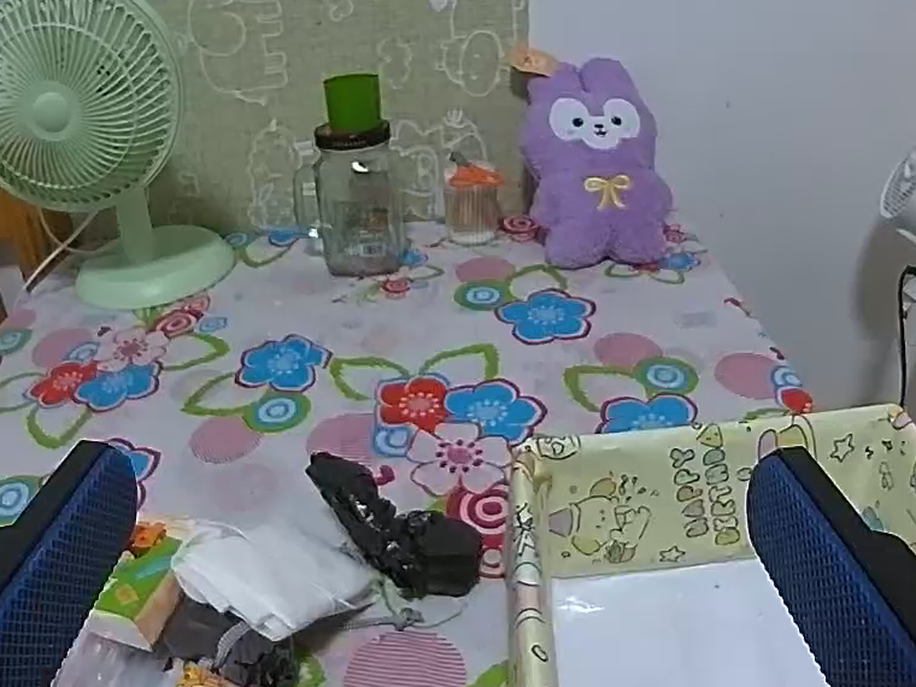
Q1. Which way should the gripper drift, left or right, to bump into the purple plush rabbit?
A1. Right.

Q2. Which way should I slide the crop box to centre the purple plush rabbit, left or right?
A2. Right.

